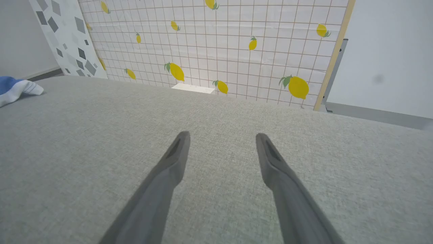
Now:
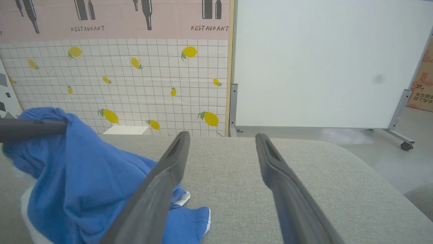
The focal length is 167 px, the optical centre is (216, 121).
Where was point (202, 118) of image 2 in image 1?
[285, 84]
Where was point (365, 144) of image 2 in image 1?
out of view
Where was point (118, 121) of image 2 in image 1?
[184, 78]
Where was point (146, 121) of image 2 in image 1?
[214, 82]
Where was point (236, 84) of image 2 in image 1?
[345, 40]
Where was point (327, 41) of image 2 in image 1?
out of view
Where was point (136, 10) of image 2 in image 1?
out of view
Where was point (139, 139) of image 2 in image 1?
[213, 99]
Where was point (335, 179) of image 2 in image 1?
out of view
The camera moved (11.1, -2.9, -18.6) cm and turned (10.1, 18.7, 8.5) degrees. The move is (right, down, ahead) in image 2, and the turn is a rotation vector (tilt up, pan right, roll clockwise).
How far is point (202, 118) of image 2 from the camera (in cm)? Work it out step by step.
Same point in image 1: (285, 84)
Lens distortion: small
Without the rotation = (285, 84) rotated by (-10.1, -18.7, -8.5) degrees = (223, 111)
Disparity in x = 223 - 202 = 21 px
Pixels from centre = 223 - 216 = 7 px
Depth = (focal length * move right - pixels from centre * move ahead) / disparity = (167 * 11.1 - 7 * (-18.6)) / 21 = (1853.7 - (-130.2)) / 21 = 1983.9 / 21 = 94.5 cm
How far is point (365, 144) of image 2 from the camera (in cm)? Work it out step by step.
Same point in image 1: out of view, so can't triangulate
Depth: about 105.6 cm
